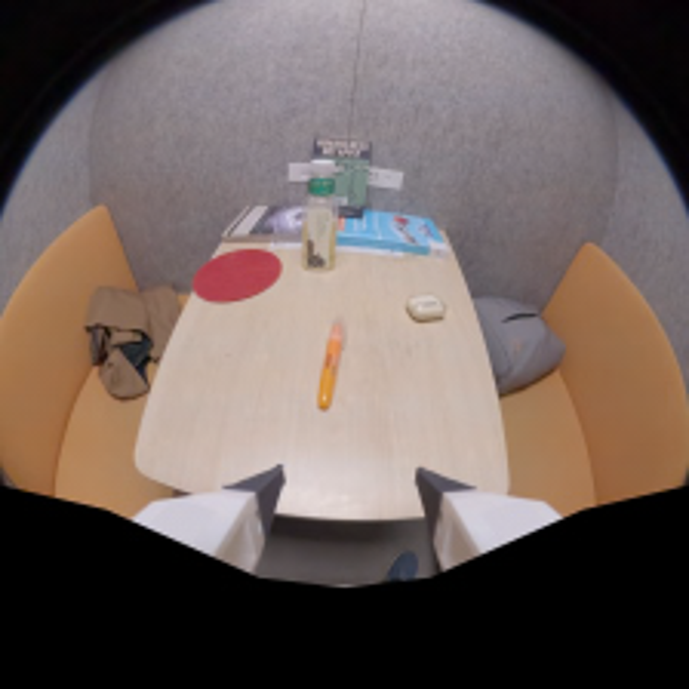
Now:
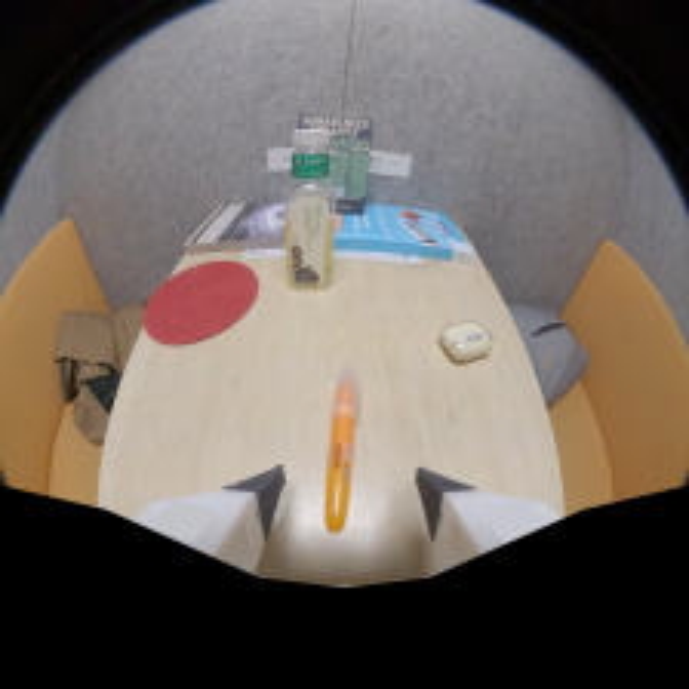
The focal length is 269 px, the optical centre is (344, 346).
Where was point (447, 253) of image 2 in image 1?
[424, 250]
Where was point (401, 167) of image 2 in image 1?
[394, 181]
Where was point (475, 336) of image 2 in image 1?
[430, 303]
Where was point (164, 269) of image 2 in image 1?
[195, 256]
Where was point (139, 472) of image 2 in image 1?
[190, 378]
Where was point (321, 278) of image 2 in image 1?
[327, 262]
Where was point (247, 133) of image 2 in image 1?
[272, 149]
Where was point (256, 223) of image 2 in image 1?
[279, 221]
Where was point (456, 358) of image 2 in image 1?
[416, 317]
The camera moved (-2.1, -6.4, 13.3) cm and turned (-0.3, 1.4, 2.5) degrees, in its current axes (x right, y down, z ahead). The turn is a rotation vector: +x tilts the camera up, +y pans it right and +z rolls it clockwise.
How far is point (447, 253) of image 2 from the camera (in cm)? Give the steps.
In image 1: (424, 250)
Lens distortion: too large to triangulate
Depth by eye ≈ 41.4 cm
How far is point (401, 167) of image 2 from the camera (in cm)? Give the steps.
In image 1: (394, 181)
Lens distortion: too large to triangulate
Depth by eye ≈ 45.4 cm
